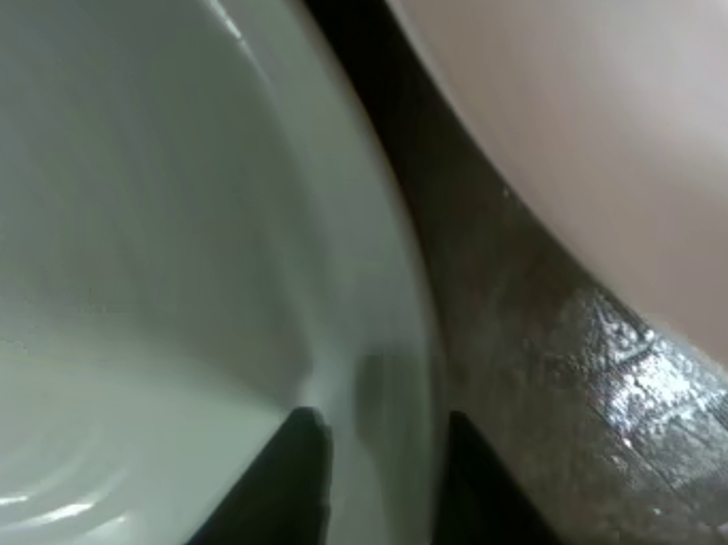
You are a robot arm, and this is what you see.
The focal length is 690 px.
[request] how far is the hand from the pink plate at (722, 86) at the finger tips
A. 0.105 meters
B. 0.022 meters
C. 0.063 meters
D. 0.038 meters
[reply] C.
[request] what is distance of the white plate at (20, 194) to the camera
A. 0.089 meters
B. 0.195 meters
C. 0.426 meters
[reply] A.
[request] Is the white plate at (20, 194) located at the right of the gripper, in this picture?
A. No
B. Yes
[reply] A.
[request] In this camera frame, is the white plate at (20, 194) above or below where the gripper is pointing, i.e. should it move up or down?
A. up
B. down
[reply] A.
